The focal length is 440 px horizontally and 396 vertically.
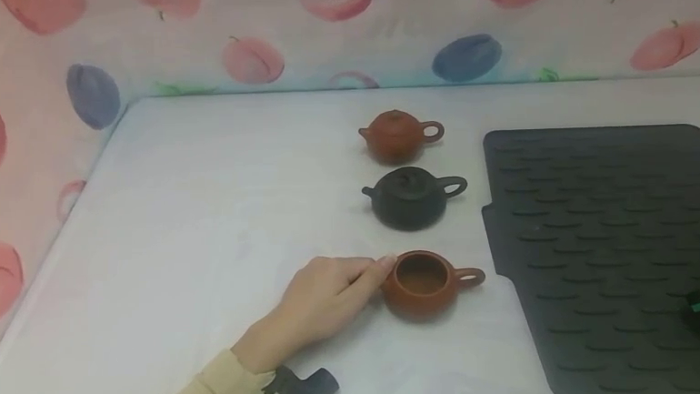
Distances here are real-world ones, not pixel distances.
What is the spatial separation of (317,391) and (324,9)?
1.703ft

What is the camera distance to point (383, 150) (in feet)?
2.004

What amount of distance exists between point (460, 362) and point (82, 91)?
64.1 cm

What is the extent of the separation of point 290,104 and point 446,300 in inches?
17.75

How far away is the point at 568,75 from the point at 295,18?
440 mm

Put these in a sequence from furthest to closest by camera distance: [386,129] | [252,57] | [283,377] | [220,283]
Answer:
[252,57]
[386,129]
[220,283]
[283,377]

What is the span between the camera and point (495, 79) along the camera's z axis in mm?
722

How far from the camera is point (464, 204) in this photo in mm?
560

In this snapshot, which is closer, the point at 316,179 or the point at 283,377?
the point at 283,377

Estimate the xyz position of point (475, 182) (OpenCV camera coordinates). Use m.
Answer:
(0.169, -0.021, 0.586)

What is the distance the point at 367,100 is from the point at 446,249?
0.335 m

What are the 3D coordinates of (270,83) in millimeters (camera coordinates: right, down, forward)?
(-130, -207, 727)

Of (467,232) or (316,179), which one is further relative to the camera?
(316,179)

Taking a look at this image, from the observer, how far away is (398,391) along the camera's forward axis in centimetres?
40.9

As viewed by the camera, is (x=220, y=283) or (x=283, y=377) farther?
(x=220, y=283)

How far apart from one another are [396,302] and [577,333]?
18.8 centimetres

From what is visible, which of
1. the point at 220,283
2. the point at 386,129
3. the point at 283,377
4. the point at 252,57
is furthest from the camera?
the point at 252,57

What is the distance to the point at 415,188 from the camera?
520 millimetres

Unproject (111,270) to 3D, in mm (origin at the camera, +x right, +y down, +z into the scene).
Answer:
(-286, 99, 519)

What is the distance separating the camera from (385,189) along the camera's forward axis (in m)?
0.533

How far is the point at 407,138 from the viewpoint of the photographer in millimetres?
602

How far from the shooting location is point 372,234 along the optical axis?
53.9 cm

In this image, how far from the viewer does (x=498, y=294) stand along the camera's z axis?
47.3 cm
